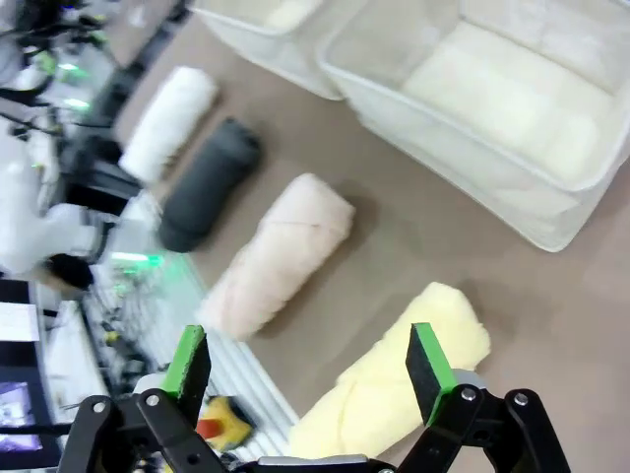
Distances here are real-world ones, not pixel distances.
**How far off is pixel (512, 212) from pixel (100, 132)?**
1884 mm

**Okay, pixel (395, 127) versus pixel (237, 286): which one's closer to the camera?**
pixel (395, 127)

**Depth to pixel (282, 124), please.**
493 mm

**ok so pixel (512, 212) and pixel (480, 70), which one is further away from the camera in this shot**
pixel (480, 70)

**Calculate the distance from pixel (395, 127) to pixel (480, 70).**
158 mm

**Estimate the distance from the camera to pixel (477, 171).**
261 mm

